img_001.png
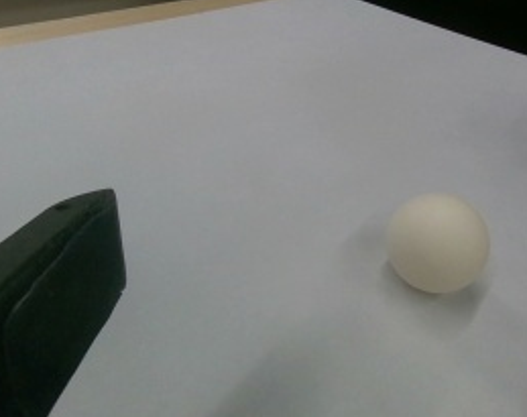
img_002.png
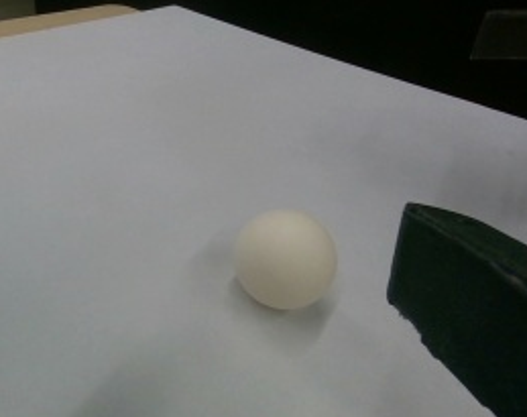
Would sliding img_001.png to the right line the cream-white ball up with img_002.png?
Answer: no
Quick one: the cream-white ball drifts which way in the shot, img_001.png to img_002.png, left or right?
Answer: left
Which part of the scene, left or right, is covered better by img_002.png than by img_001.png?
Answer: right
